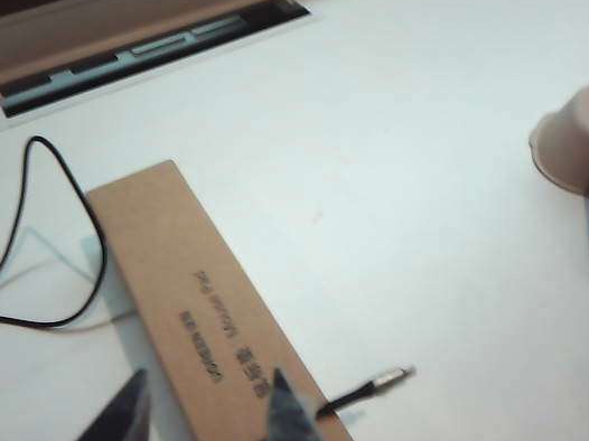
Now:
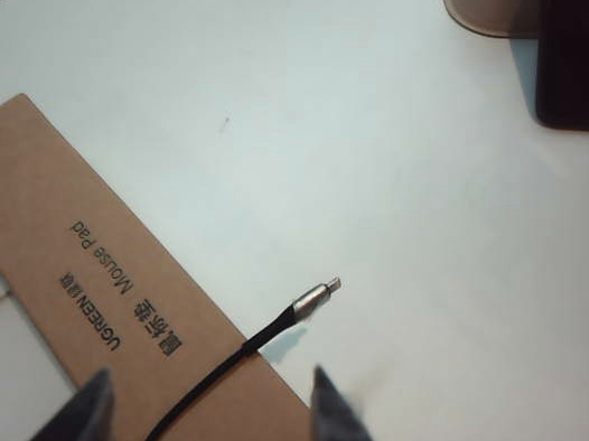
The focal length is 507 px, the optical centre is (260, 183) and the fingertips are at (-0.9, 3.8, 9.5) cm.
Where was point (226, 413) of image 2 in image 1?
out of view
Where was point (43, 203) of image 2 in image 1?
[175, 249]
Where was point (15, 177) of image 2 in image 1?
[155, 223]
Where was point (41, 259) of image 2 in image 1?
[167, 293]
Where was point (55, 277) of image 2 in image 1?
[176, 311]
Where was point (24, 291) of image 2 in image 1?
[149, 317]
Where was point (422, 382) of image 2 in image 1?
out of view
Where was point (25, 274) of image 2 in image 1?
[152, 303]
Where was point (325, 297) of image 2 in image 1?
[401, 380]
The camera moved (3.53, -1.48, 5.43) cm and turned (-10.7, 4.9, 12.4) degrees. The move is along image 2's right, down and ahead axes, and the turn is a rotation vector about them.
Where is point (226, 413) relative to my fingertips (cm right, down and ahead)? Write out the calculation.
Match in image 1: out of view, so can't triangulate
Depth by eye ≈ 20.5 cm
Right of the camera = (x - centre x) · depth / focal length = (226 - 260) · 20.5 / 507 = -1.4 cm
Down from the camera = (y - centre y) · depth / focal length = (413 - 183) · 20.5 / 507 = 9.3 cm
From the fingertips = (right, down, depth) - fingertips = (-1.4, 9.3, 20.5) - (-0.9, 3.8, 9.5) = (-0.5, 5.5, 11.0) cm
If I closed now, would that point be between the fingertips? no
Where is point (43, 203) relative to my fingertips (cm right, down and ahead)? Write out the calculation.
Match in image 1: (175, 249)
Lens distortion: small
Corrected for the turn = (175, 249) rotated by (10.7, -4.9, -12.4) degrees = (137, 176)
Parallax in x = 137 - 43 = 94 px
Pixels from centre = 137 - 260 = -123 px
Depth = (focal length · move right - pixels from centre · move ahead) / parallax = (507 · 3.53 - (-123) · 5.43) / 94 = (1789.71 - (-667.89)) / 94 = 2457.6 / 94 = 26.1 cm
Right of the camera = (x - centre x) · depth / focal length = (43 - 260) · 26.1 / 507 = -11.2 cm
Down from the camera = (y - centre y) · depth / focal length = (203 - 183) · 26.1 / 507 = 1.0 cm
From the fingertips = (right, down, depth) - fingertips = (-11.2, 1.0, 26.1) - (-0.9, 3.8, 9.5) = (-10.3, -2.8, 16.6) cm
If I closed now, would that point be between the fingertips? no
